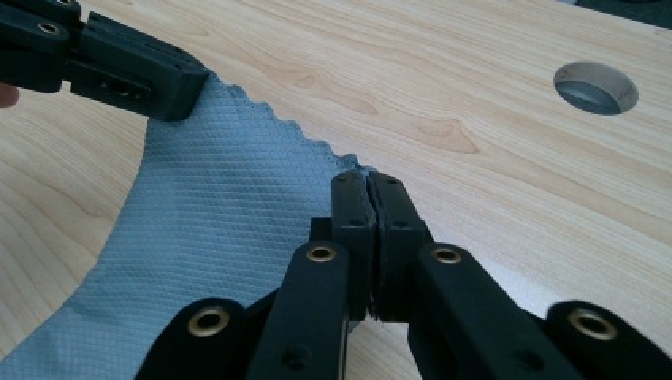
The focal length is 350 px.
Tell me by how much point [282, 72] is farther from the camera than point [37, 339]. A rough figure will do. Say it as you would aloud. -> One hundred seven millimetres
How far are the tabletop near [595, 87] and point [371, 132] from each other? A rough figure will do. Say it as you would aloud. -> One hundred fifty-five millimetres
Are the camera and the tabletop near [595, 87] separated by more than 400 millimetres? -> No
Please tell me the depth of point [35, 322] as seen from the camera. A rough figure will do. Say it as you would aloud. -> One hundred seventy-one millimetres
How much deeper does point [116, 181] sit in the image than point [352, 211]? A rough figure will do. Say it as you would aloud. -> One hundred thirty-three millimetres
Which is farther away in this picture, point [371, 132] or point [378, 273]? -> Point [371, 132]
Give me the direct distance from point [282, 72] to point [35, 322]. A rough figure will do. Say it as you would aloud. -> Two hundred six millimetres
